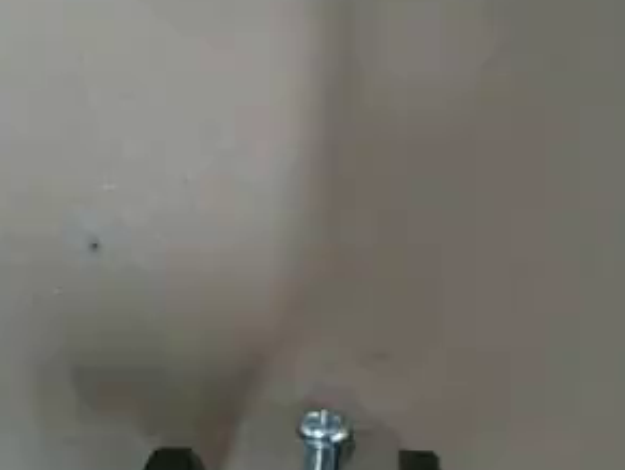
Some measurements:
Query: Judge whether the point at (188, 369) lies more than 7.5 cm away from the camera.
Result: Yes
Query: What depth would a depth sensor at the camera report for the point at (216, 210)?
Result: 15.0 cm
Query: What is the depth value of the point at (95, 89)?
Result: 14.7 cm
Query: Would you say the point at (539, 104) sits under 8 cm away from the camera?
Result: No
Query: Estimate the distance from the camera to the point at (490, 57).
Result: 14.5 cm
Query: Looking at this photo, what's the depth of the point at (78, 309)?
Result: 15.4 cm
